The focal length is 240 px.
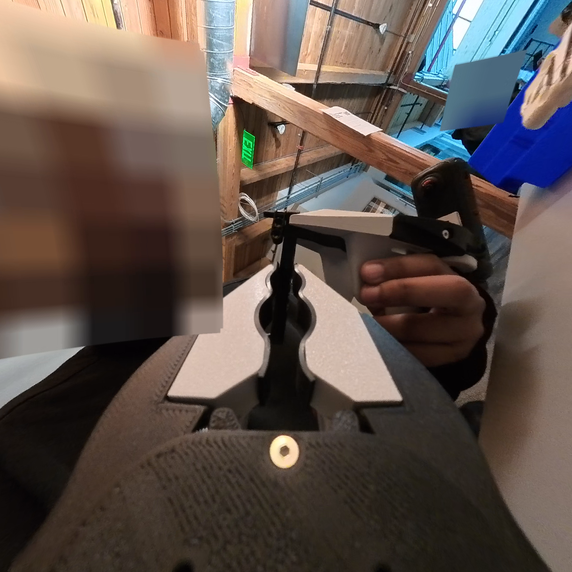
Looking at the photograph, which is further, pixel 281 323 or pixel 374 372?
pixel 281 323

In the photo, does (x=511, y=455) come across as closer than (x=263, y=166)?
Yes

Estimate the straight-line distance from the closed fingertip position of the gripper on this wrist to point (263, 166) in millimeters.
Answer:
4200

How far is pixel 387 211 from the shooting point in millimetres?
4690

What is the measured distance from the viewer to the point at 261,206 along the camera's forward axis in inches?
178.91

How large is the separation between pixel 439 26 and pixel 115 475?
23.472ft

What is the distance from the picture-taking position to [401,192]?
15.487ft

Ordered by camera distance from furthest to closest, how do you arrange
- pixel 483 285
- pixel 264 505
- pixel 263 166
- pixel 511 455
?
pixel 263 166 → pixel 483 285 → pixel 511 455 → pixel 264 505

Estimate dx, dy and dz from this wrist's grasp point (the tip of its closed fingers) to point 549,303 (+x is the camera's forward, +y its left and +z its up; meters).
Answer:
(0.007, -0.175, -0.026)

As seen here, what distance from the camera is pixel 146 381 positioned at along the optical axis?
0.068 metres

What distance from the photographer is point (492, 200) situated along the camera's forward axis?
1.443 meters

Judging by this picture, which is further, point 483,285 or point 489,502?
point 483,285

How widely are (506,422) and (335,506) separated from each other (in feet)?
0.450

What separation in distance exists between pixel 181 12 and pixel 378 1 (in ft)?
11.829

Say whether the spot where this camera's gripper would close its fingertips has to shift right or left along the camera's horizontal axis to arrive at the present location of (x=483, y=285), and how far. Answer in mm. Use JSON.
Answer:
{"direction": "right", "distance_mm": 171}

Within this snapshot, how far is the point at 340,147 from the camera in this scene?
6.016 ft

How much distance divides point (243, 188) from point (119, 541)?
165.01 inches

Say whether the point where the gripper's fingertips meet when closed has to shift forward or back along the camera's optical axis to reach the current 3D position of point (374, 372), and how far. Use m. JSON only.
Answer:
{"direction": "back", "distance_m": 0.082}

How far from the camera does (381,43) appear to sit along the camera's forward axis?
4322 mm

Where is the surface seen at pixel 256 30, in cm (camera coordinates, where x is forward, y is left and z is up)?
(201.5, 24.9, 214.8)

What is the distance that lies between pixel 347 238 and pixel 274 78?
3.374 metres

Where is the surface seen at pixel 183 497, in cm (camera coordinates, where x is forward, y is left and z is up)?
(4.3, 1.8, -3.8)

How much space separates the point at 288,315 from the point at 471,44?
6.866 m

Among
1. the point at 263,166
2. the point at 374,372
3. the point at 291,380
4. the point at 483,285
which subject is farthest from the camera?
the point at 263,166

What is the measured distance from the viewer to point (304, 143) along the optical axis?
4.436 meters

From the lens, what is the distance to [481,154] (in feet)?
1.100

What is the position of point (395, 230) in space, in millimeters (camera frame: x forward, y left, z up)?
(153, -70, 35)
